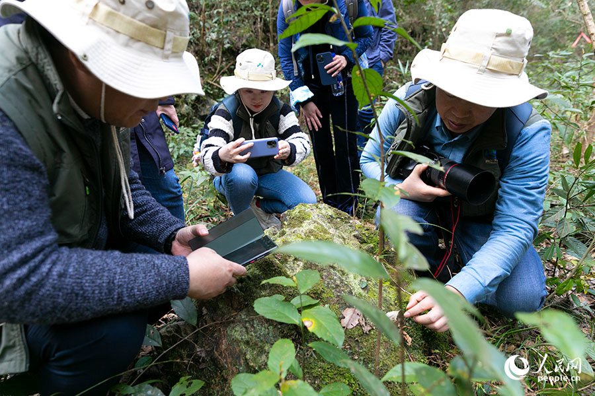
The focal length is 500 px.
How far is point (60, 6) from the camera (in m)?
0.96
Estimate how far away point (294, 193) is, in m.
2.19
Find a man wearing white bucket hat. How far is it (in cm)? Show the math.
Position in the image: (485, 141)
Endpoints: (467, 12), (477, 302)
Size in pixels = sqrt((477 - 467)**2 + (302 - 12)**2) = 290 px
Physical size ~ 83.6 cm
Depth = focal length * physical size / size in pixels = 500 * 83.6 / 290 = 144.1 cm
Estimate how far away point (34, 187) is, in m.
0.94
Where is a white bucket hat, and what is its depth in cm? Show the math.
Position in the image: (482, 59)
Endpoints: (411, 65), (526, 55)
Size in pixels = sqrt((526 - 411)**2 + (65 - 55)**2) = 115 px
Physical size ~ 29.7 cm
Depth = focal length * physical size / size in pixels = 500 * 29.7 / 115 = 129.1 cm
